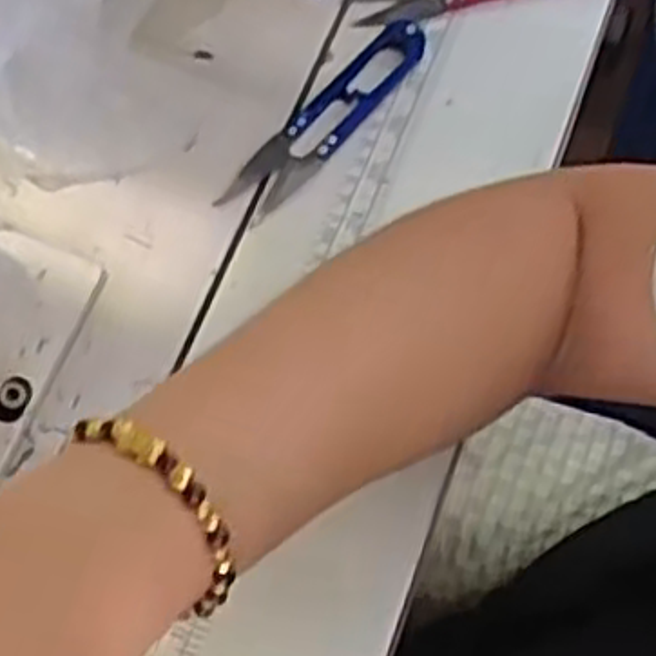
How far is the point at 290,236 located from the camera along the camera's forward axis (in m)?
0.473

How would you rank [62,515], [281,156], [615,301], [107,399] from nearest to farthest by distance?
1. [62,515]
2. [615,301]
3. [107,399]
4. [281,156]

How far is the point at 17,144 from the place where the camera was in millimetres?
445

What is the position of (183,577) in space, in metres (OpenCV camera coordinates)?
(-0.032, 0.055, 0.257)

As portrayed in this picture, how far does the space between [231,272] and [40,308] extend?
7.6 centimetres

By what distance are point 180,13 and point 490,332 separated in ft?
0.790

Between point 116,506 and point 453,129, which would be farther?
point 453,129

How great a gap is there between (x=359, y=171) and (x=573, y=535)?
231 millimetres

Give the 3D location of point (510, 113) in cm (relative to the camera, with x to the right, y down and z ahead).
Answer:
(7.6, -9.0, 49.6)

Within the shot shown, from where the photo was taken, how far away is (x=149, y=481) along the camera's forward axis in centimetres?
26.0

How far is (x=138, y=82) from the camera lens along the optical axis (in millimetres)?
487

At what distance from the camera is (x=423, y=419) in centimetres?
33.0

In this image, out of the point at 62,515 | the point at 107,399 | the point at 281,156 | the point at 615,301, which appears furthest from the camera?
the point at 281,156

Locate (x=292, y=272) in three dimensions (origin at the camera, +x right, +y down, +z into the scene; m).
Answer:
(-0.014, -0.022, 0.466)

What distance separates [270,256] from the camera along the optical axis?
46.7 cm

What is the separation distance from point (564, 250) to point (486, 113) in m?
0.155

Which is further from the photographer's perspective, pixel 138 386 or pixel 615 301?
pixel 138 386

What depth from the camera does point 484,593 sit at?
23.96 inches

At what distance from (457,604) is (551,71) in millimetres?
280

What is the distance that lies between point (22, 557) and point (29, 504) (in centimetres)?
1.2

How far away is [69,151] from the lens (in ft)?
1.506

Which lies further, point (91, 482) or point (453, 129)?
point (453, 129)

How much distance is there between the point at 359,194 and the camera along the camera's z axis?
0.479 meters
